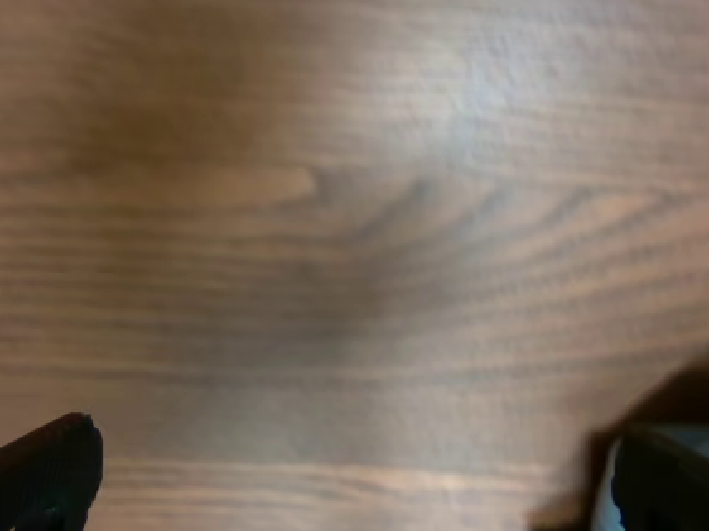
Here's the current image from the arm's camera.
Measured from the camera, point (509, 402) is 22.2 cm away.
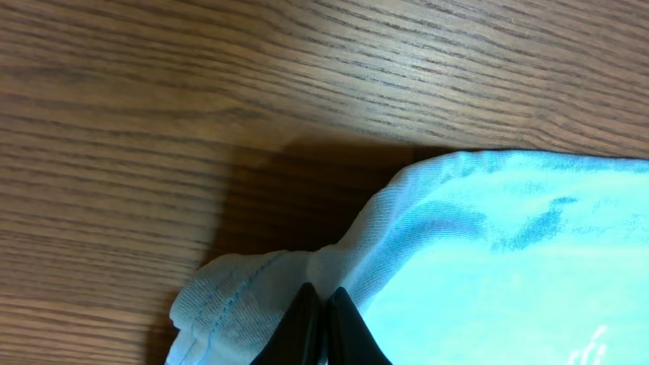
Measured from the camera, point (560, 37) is 14.1 cm away.
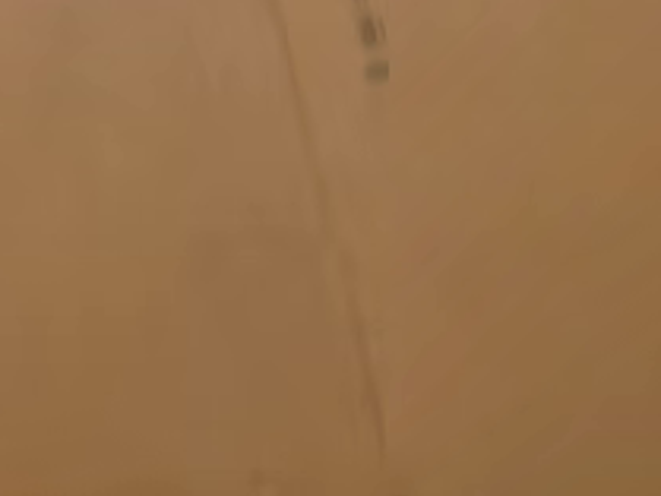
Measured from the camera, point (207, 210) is 64.6 cm away.
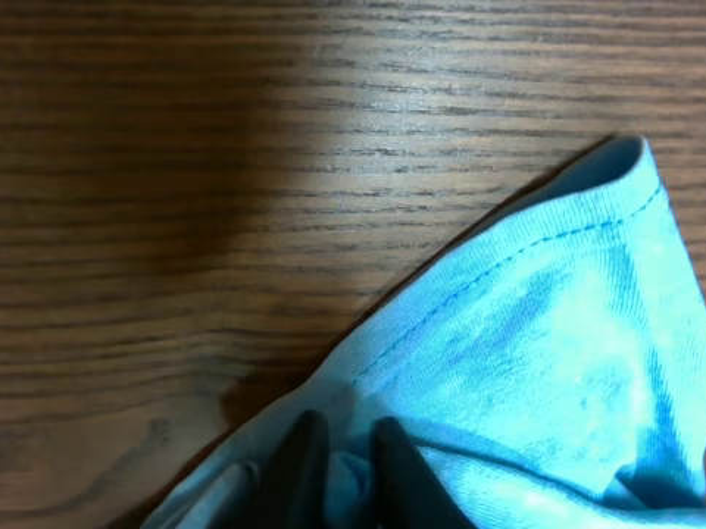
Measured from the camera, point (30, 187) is 9.3 cm away.
